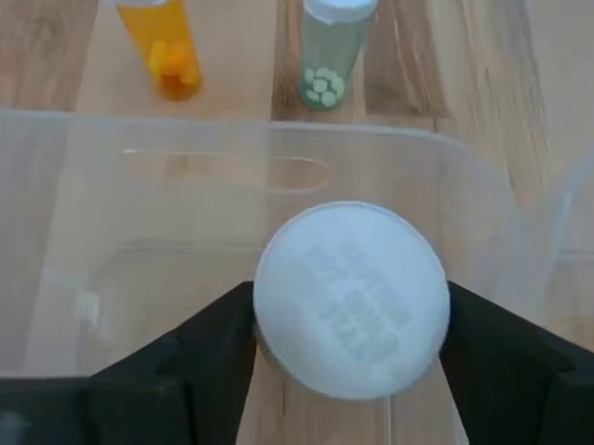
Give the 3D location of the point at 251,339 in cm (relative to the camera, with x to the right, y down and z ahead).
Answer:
(-1.1, 2.9, 10.0)

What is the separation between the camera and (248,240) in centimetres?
16.4

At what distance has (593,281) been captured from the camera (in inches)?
6.59

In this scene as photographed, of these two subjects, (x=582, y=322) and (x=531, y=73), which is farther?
(x=531, y=73)

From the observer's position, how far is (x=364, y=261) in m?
0.086

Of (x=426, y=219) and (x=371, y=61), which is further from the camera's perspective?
(x=371, y=61)

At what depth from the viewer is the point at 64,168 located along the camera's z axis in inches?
6.62

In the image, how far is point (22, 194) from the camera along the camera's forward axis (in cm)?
16.4

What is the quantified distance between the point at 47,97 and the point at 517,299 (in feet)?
0.726

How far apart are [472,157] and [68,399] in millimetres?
182

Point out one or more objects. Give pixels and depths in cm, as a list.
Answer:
- cap (349,300): 8.4 cm

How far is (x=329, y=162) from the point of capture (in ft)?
0.579

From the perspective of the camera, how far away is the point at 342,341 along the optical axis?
0.082 m

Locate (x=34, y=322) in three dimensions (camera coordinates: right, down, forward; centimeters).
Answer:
(-10.0, 3.8, 14.9)

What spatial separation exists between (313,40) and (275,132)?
46 millimetres

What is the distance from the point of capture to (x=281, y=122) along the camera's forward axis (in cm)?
18.1

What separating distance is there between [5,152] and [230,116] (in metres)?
0.097

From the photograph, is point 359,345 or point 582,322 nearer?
point 359,345
